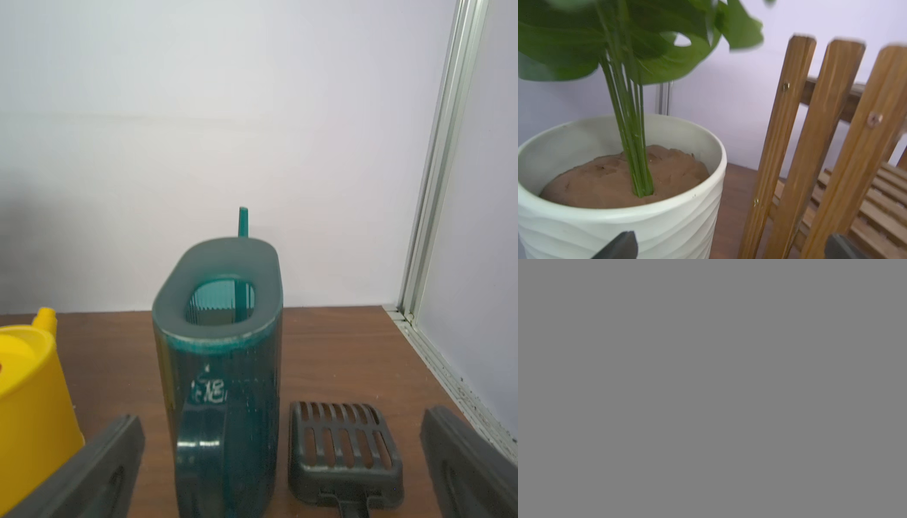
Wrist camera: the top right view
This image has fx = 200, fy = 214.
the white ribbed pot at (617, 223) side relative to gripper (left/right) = left
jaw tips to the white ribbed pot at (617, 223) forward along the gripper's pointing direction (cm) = 4
